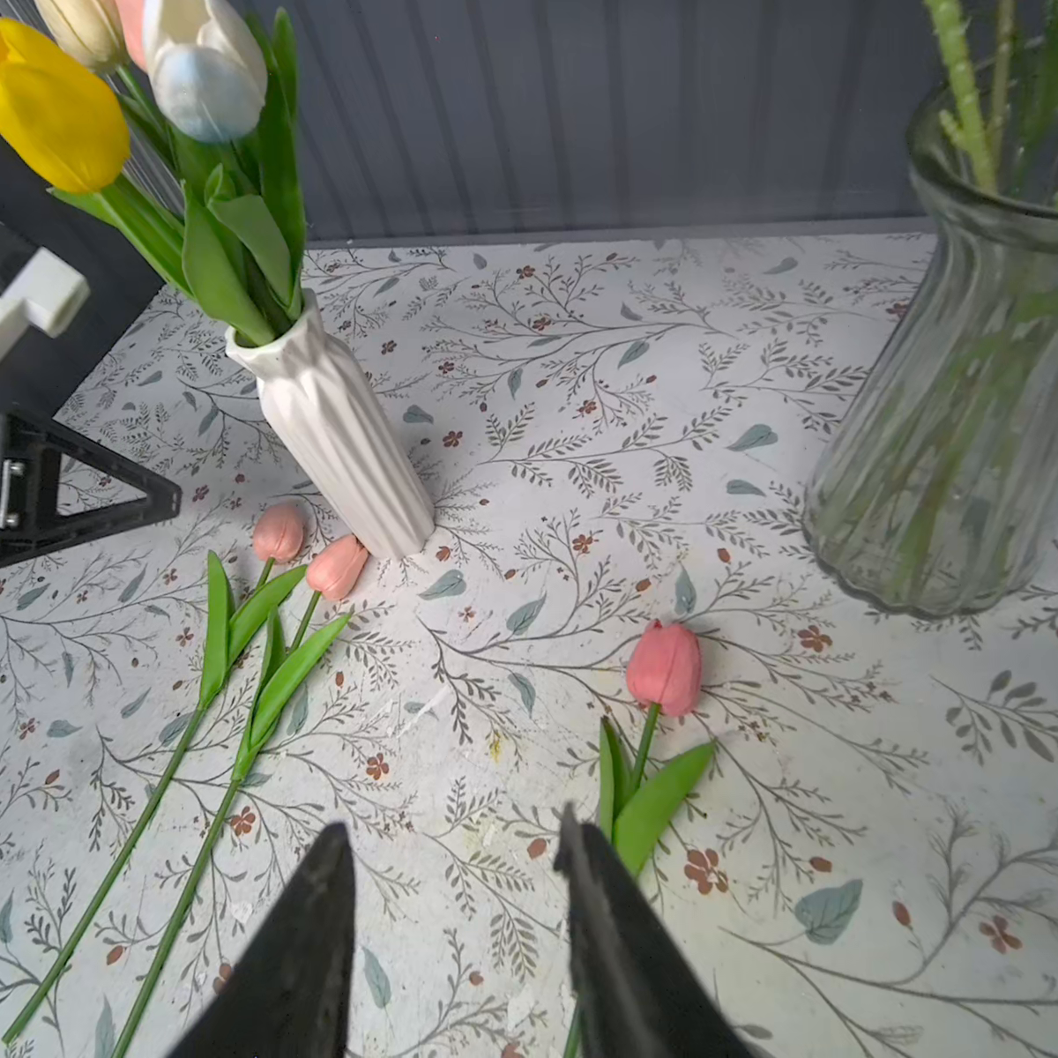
the pink tulip at (665, 670) width across: 0.035 metres
distance from camera to the pink tulip at (665, 670): 0.298 metres
